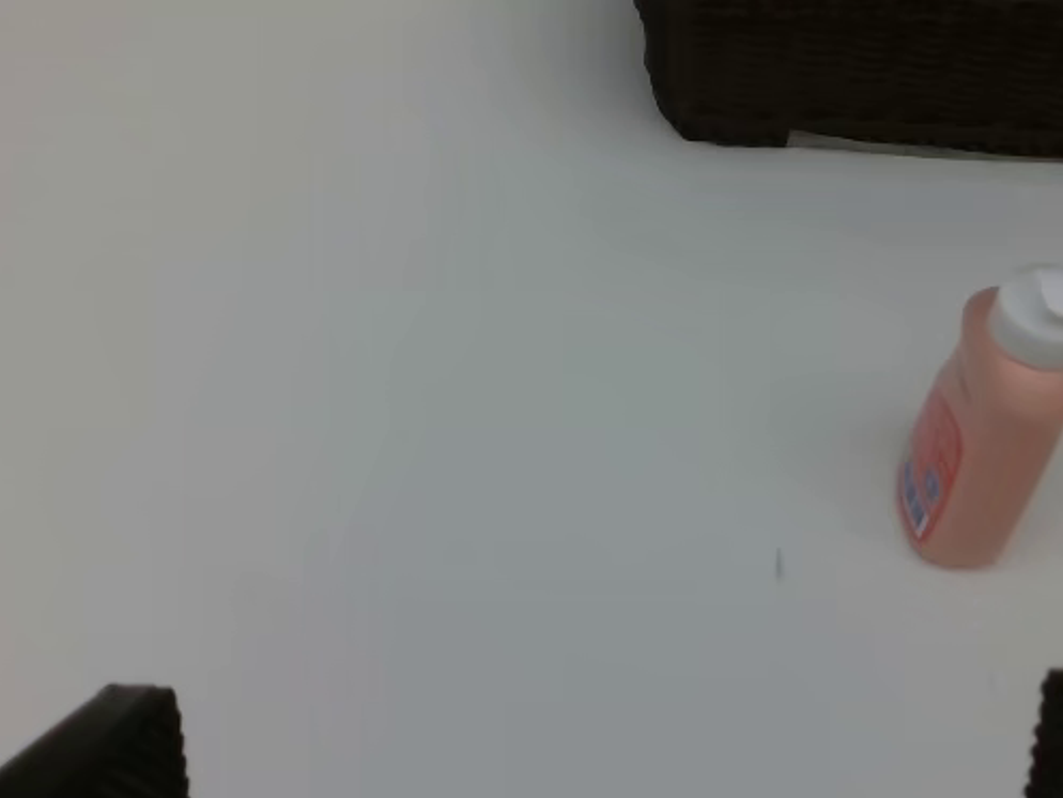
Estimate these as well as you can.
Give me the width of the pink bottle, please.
4 cm.
